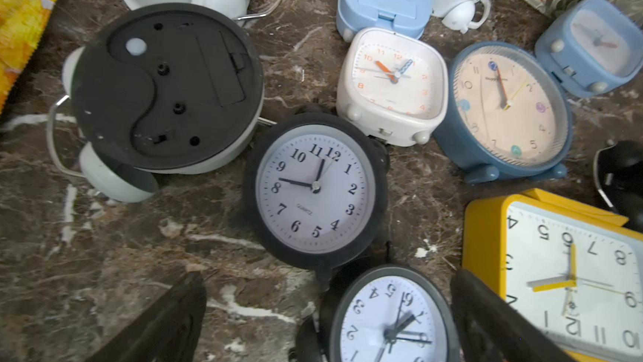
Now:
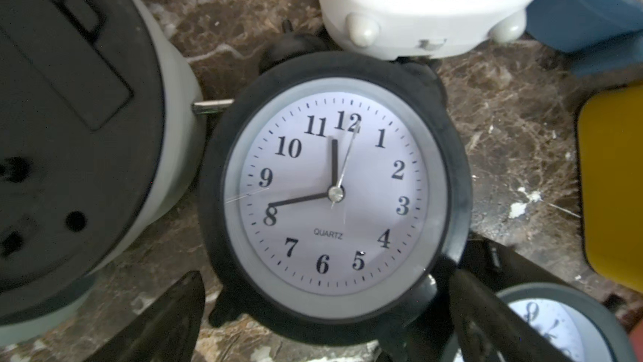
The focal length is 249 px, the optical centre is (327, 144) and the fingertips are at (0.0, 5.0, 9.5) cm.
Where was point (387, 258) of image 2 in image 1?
[333, 237]
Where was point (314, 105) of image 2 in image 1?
[318, 139]
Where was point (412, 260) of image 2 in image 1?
[346, 241]
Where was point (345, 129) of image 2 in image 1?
[330, 157]
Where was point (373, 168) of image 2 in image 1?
[339, 182]
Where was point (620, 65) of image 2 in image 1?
[482, 181]
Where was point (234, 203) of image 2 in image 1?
[262, 171]
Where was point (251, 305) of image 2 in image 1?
[254, 224]
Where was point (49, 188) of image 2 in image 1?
[190, 122]
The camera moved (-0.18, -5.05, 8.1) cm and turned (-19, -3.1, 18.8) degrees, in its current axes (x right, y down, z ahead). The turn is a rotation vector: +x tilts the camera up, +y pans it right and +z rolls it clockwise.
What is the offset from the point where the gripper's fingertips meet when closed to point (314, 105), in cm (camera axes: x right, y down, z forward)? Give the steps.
In image 1: (318, 139)
Lens distortion: small
Corrected for the turn = (318, 139) rotated by (19, 3.1, -18.8) degrees = (316, 55)
Shift in y = 55 − 105 = -50 px
Pixels from centre = 55 − 144 = -89 px
Depth = (focal length × move down − pixels from centre × move ahead) ÷ shift = (249 × (-5.05) − (-89) × 8.1) ÷ (-50) = (-1257.45 − (-720.9)) ÷ (-50) = -536.55 ÷ (-50) = 10.7 cm
Right of the camera = (x − centre x) × depth ÷ focal length = (314 − 327) × 10.7 ÷ 249 = -0.6 cm
Down from the camera = (y − centre y) × depth ÷ focal length = (105 − 144) × 10.7 ÷ 249 = -1.7 cm
From the fingertips = (right, down, depth) − fingertips = (-0.6, -1.7, 10.7) − (0.0, 5.0, 9.5) = (-0.6, -6.7, 1.2) cm
Would the fingertips close on that exact spot? no
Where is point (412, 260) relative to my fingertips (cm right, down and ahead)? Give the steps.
In image 1: (346, 241)
Lens distortion: small
Corrected for the turn = (346, 241) rotated by (19, 3.1, -18.8) degrees = (373, 143)
Shift in y = 143 − 260 = -117 px
Pixels from centre = 143 − 144 = -1 px
Depth = (focal length × move down − pixels from centre × move ahead) ÷ shift = (249 × (-5.05) − (-1) × 8.1) ÷ (-117) = (-1257.45 − (-8.1)) ÷ (-117) = -1249.35 ÷ (-117) = 10.7 cm
Right of the camera ≈ 3.7 cm
Down from the camera ≈ 4.7 cm
From the fingertips = (right, down, depth) − fingertips = (3.7, 4.7, 10.7) − (0.0, 5.0, 9.5) = (3.7, -0.3, 1.2) cm
Would the fingertips close on that exact spot? maybe
